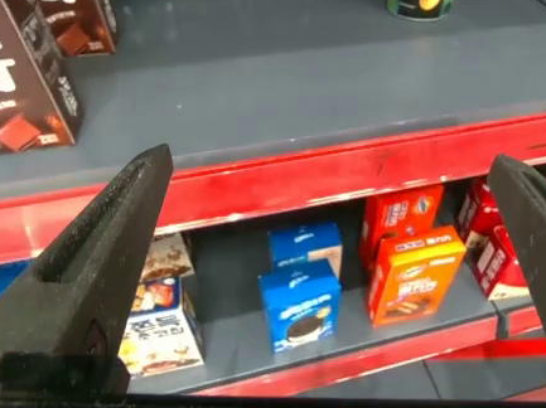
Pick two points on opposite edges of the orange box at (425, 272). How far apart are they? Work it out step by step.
Actual size ≈ 10.9 cm
Edge pixels: (370, 284), (458, 266)
Size in the image = √((458 − 370)² + (284 − 266)²) = 90 px
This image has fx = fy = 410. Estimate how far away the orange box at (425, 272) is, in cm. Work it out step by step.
Depth = focal length × actual size ÷ size in the image = 410 × 10.9 ÷ 90 = 49.7 cm
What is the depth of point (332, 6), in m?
0.436
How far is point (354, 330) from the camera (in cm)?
56.5
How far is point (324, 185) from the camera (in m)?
0.288
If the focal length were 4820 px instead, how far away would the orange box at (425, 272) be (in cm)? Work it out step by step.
Depth = focal length × actual size ÷ size in the image = 4820 × 10.9 ÷ 90 = 583.8 cm
